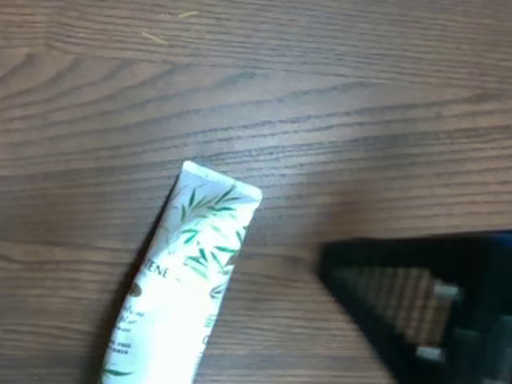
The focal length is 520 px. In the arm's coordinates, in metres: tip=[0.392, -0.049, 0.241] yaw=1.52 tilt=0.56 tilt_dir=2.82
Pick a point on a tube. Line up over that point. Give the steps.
Tube: at (184, 277)
Where the gripper would land: (173, 264)
Offset right in the picture ≈ 0.006 m
Offset up in the picture ≈ -0.007 m
Picture right, in the arm's axes = (cos(yaw), sin(yaw)) = (cos(1.52), sin(1.52)) = (0.051, 0.999)
Picture up, in the arm's axes = (-sin(yaw), cos(yaw)) = (-0.999, 0.051)
Move = offset right × picture right + offset up × picture up = 0.006 × (0.051, 0.999) + (-0.007) × (-0.999, 0.051) = (0.007, 0.006) m
Target = tip + move = (0.392, -0.049) + (0.007, 0.006) = (0.399, -0.043) m
Distance to move = √(0.007² + 0.006²) = 0.009 m
Lined up already (within 0.02 m)? 0.009 < 0.02, so yes
